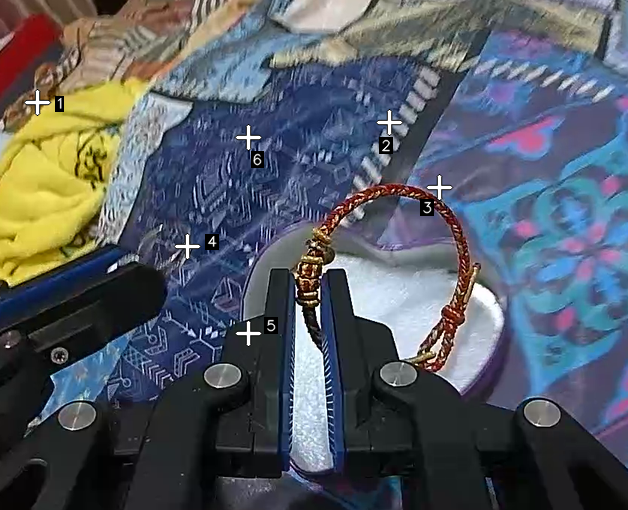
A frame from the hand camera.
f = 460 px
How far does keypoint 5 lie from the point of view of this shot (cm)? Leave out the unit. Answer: 9.5
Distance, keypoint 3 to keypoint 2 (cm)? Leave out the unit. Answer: 5.0
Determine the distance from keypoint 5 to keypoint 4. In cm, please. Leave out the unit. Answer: 16.7
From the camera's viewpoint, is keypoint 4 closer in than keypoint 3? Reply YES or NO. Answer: NO.
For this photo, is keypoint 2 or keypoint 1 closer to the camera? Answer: keypoint 2
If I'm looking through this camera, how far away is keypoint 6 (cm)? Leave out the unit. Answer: 25.9
